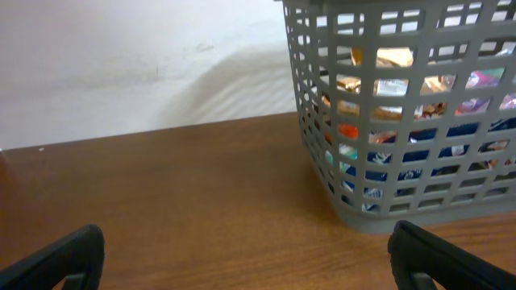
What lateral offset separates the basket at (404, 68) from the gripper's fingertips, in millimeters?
Right by 101 millimeters.

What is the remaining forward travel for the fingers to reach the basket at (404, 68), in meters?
0.114 meters.

